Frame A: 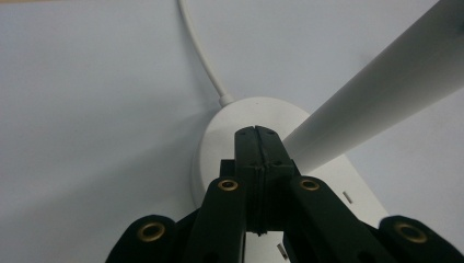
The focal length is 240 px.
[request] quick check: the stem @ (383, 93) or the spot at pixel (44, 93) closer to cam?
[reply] the stem @ (383, 93)
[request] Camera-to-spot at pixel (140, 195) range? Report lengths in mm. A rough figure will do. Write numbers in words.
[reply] one hundred thirty-seven millimetres
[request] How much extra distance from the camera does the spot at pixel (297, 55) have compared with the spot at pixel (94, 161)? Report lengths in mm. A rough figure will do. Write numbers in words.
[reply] one hundred five millimetres
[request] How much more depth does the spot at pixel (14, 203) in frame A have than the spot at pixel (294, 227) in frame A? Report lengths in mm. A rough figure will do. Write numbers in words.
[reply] forty-eight millimetres
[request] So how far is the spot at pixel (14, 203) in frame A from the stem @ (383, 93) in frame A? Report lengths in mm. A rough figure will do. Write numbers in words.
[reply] one hundred sixty-eight millimetres
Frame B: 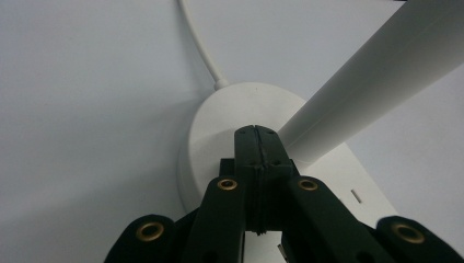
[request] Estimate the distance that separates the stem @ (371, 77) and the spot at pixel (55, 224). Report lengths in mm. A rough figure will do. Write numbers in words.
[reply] one hundred thirty-two millimetres
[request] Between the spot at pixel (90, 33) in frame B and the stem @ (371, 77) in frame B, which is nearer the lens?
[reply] the stem @ (371, 77) in frame B
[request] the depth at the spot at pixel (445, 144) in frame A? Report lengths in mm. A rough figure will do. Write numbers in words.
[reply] two hundred fifty-four millimetres
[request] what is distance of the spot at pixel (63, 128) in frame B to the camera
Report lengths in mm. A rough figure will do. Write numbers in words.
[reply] one hundred twenty millimetres
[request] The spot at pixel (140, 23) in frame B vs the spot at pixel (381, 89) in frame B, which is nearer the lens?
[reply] the spot at pixel (381, 89) in frame B
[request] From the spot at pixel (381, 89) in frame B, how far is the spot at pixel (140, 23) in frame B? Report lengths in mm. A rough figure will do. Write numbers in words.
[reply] one hundred seventy-one millimetres
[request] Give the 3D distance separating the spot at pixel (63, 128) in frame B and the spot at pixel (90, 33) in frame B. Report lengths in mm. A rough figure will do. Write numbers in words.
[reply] seventy-three millimetres
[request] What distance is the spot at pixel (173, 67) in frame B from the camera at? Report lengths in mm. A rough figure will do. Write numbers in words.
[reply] one hundred sixty-eight millimetres
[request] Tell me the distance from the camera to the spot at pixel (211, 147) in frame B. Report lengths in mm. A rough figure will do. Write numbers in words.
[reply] one hundred ten millimetres
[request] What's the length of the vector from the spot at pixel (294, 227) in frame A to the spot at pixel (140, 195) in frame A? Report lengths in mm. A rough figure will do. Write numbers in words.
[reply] ninety-eight millimetres
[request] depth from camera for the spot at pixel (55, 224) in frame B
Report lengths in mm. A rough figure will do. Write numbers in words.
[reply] ninety-nine millimetres
